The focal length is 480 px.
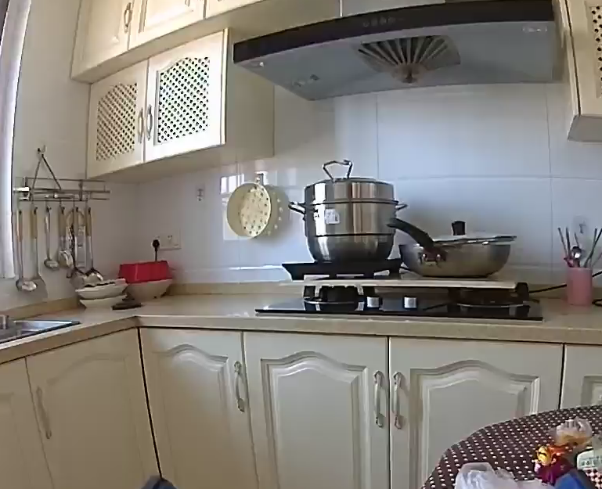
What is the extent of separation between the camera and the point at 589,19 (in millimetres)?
1075

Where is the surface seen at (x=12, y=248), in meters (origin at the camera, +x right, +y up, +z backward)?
(-1.107, 0.042, -1.613)

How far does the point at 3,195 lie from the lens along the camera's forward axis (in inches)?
64.00

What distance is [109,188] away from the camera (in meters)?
2.060

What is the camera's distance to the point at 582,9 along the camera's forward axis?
1.081 metres

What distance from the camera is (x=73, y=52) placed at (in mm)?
1860

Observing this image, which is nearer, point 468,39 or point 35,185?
point 468,39

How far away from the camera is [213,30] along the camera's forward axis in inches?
63.30

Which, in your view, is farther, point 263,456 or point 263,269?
point 263,269

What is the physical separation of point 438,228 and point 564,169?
473 millimetres

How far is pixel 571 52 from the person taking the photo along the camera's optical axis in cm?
110.5

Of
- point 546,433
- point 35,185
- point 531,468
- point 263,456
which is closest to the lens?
point 531,468

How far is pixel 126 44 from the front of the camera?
1.695m

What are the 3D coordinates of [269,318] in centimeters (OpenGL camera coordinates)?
(-8.2, -19.1, -123.9)

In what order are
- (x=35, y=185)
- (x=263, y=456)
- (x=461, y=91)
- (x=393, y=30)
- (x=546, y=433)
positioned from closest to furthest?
1. (x=546, y=433)
2. (x=393, y=30)
3. (x=263, y=456)
4. (x=461, y=91)
5. (x=35, y=185)

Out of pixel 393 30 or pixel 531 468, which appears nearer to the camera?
pixel 531 468

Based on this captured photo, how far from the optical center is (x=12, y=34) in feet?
5.401

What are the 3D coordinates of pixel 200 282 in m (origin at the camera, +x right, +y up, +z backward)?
(-0.433, -0.151, -2.052)

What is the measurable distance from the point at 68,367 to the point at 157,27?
1211mm

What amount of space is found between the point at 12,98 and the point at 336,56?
126.7cm

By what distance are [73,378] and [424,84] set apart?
144.5cm

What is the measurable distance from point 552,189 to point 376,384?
87.4cm

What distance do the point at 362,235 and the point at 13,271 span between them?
1.299m
